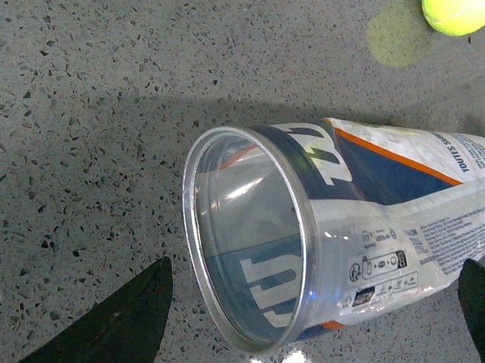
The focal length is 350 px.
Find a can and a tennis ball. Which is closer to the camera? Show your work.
Can: pixel (324, 224), depth ≈ 10.6 cm
Tennis ball: pixel (457, 10), depth ≈ 29.5 cm
Depths: 10.6 < 29.5
Answer: can
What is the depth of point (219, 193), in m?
0.16
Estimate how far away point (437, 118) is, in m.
0.31
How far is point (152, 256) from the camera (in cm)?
13.8
